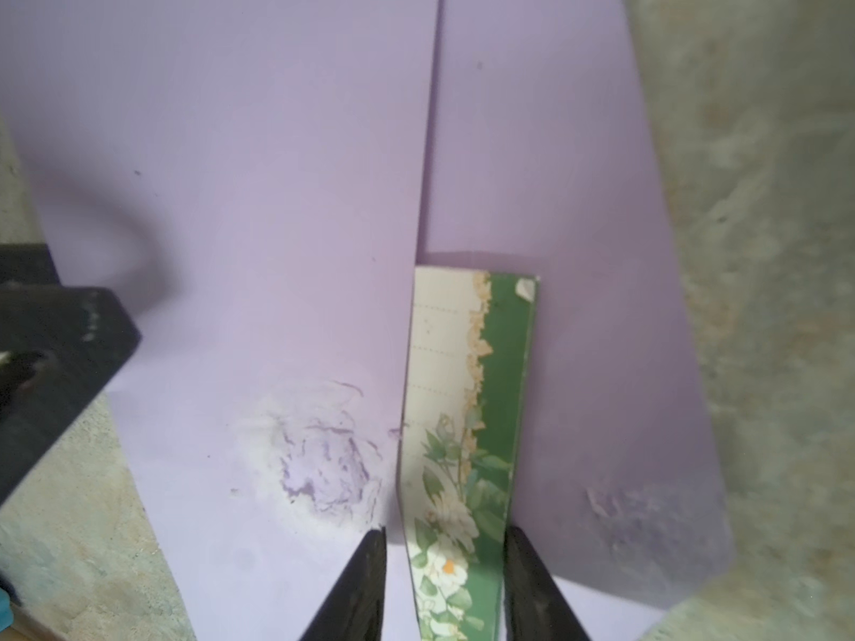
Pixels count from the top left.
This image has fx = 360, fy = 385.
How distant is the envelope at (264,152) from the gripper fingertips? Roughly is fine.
approx. 0.10 m
